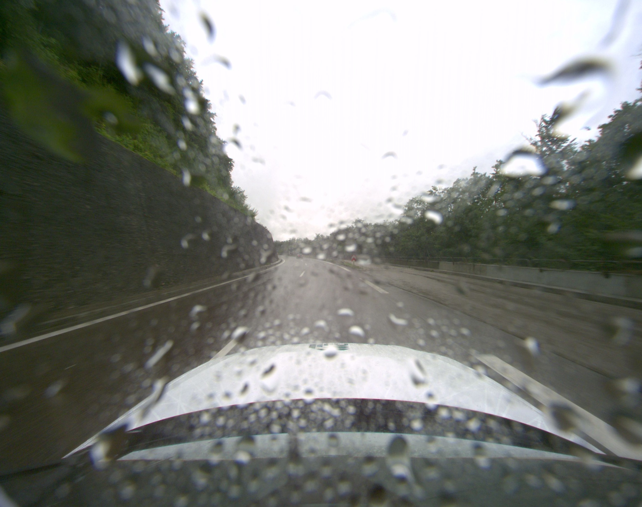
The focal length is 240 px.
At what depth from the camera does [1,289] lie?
5335mm

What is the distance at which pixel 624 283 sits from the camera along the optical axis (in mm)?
7802

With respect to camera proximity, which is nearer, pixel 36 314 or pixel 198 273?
pixel 36 314

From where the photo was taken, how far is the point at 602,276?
8462 mm

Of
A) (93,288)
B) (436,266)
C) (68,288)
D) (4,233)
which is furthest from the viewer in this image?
(436,266)

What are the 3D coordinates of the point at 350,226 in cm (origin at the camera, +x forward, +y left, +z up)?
(2672, -280, 286)

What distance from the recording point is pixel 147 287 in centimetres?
951

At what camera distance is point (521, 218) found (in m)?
23.2

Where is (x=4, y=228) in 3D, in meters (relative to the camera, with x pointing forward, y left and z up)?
(5.66, 7.57, 0.56)

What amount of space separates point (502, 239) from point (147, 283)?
87.0 feet

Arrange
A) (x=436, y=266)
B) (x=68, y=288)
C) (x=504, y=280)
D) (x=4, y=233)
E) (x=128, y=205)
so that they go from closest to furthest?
(x=4, y=233)
(x=68, y=288)
(x=128, y=205)
(x=504, y=280)
(x=436, y=266)

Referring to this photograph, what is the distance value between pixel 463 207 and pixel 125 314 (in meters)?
32.4

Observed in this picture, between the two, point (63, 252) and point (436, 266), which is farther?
point (436, 266)

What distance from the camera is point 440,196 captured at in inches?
1672

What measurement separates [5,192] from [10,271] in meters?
1.97

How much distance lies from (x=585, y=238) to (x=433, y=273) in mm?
8603

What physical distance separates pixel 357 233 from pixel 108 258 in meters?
21.6

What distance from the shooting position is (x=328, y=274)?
26818 mm

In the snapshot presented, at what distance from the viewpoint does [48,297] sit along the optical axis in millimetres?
6193

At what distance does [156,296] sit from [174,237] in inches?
178

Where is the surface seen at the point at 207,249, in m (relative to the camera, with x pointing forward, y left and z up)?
(15.72, 7.69, 0.15)

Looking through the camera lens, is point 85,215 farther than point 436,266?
No

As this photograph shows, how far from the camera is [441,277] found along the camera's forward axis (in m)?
15.3
